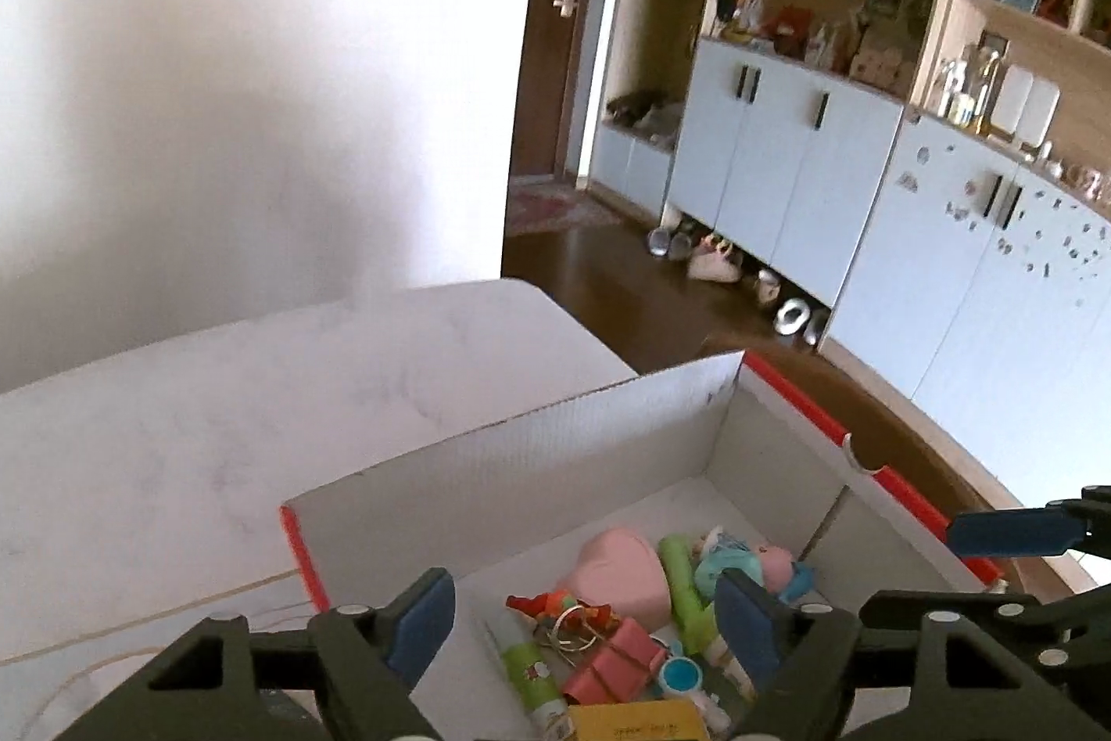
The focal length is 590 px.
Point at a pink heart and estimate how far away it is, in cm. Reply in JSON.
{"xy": [620, 579], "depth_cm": 30.2}
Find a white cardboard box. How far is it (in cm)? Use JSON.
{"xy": [514, 458], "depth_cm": 27.6}
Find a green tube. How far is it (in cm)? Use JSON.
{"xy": [682, 591], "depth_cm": 31.3}
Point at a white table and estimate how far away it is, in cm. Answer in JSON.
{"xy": [202, 450], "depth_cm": 34.9}
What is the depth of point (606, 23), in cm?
220.0
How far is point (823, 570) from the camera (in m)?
0.327
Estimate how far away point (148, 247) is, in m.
0.800
